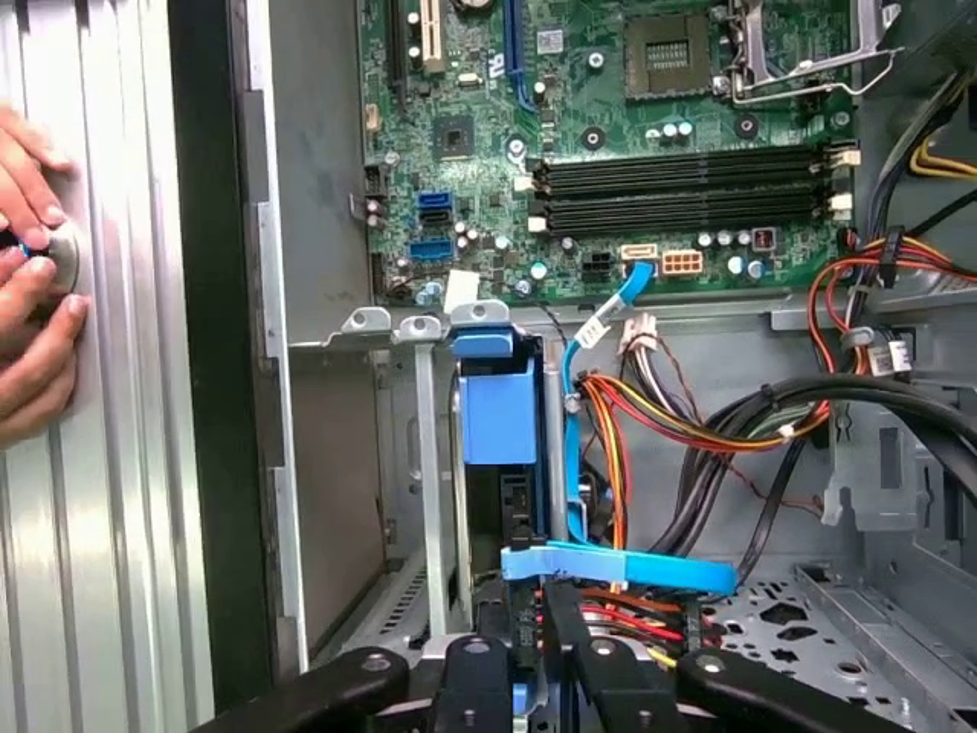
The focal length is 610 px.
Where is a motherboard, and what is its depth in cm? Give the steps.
Location: (557, 144)
Edge pixels: (365, 152), (857, 152)
Apparent size = 857 − 365 = 492 px
Real size ≈ 24.2 cm
Distance from the camera = focal length × real size / apparent size = 610 × 24.2 / 492 = 30.0 cm
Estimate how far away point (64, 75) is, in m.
0.361
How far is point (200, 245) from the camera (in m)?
0.171
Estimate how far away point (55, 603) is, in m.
0.376
